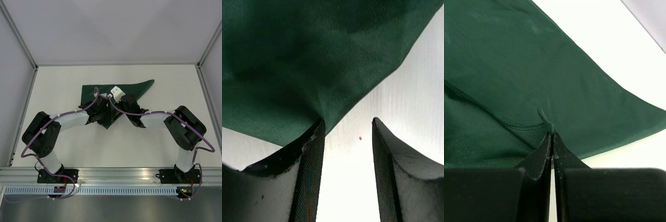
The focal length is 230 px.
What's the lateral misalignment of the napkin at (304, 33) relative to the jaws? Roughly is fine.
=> About 1 inch left.
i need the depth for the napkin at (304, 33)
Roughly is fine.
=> Depth: 5 inches.
